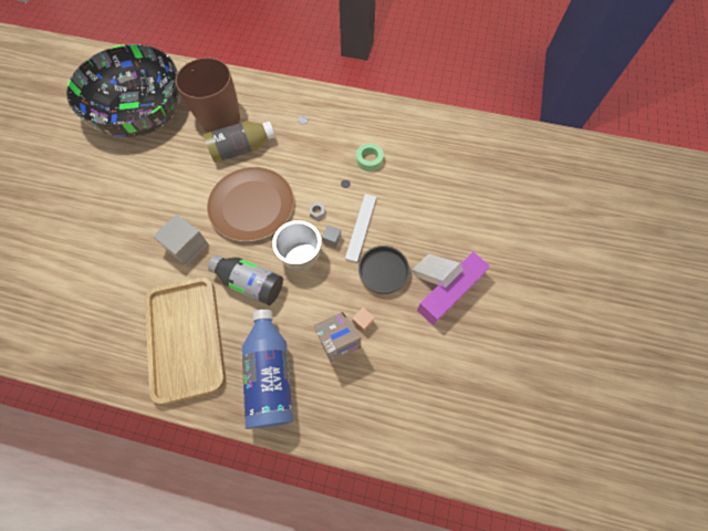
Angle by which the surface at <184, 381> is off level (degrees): 0 degrees
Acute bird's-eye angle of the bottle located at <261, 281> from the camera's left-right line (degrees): 25 degrees
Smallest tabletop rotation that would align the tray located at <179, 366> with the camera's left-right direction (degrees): 76 degrees
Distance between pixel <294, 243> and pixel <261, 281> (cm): 11 cm
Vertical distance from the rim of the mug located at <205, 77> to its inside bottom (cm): 10 cm
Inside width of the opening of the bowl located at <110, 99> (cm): 20 cm
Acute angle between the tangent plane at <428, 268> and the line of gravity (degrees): 46 degrees
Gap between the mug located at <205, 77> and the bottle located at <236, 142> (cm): 2 cm
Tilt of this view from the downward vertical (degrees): 23 degrees
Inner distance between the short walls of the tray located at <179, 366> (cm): 17 cm
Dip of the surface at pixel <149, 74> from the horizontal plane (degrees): 49 degrees
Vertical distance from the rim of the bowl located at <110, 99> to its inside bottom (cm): 7 cm
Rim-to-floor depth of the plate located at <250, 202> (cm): 1 cm
